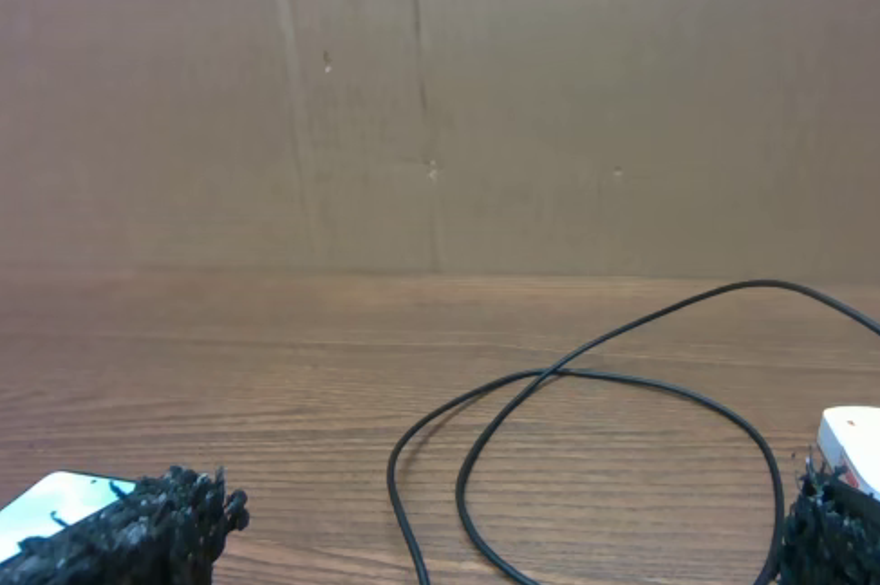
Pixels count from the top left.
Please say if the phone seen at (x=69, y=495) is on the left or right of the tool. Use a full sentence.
To bring the tool in line with the phone seen at (x=69, y=495), nudge it left.
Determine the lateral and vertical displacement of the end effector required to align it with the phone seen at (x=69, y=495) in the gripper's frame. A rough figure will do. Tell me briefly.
You'd move 27 cm left and 19 cm down.
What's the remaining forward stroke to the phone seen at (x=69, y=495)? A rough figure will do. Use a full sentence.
Only counting the approach direction, the phone seen at (x=69, y=495) is forward of the fingertip plane by 20 cm.
